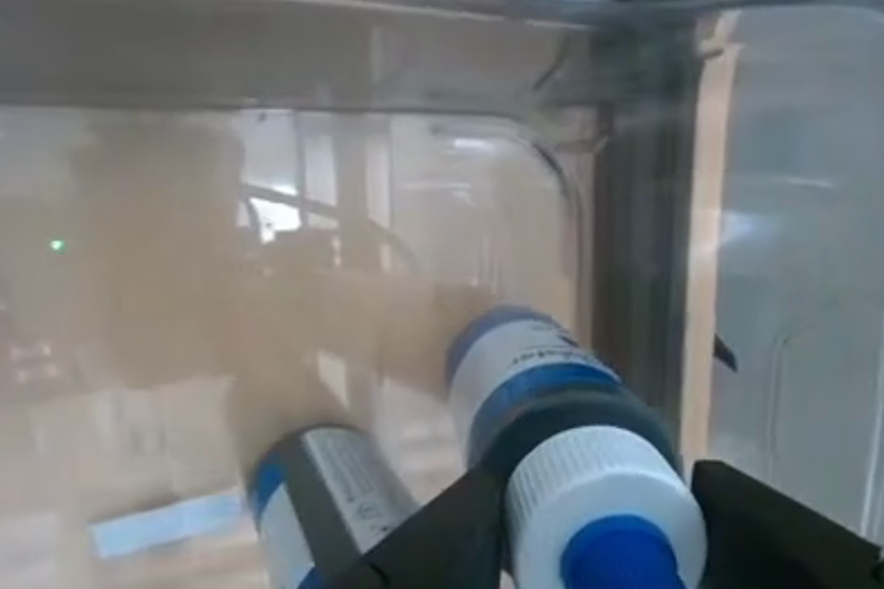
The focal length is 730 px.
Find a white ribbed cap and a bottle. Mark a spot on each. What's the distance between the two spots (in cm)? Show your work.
White ribbed cap: pixel (594, 476), depth ≈ 9.1 cm
Bottle: pixel (561, 433), depth ≈ 10.3 cm
Gap in the image plane ≈ 0.6 cm
Depth gap = 10.3 - 9.1 = 1.2 cm
Distance = sqrt(gap in the image plane^2 + depth gap^2) = sqrt(0.6^2 + 1.2^2) = 1.3 cm
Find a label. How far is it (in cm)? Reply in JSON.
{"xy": [525, 344], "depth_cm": 13.7}
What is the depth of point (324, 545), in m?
0.133
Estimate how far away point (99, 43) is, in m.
0.140
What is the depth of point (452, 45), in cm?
16.6
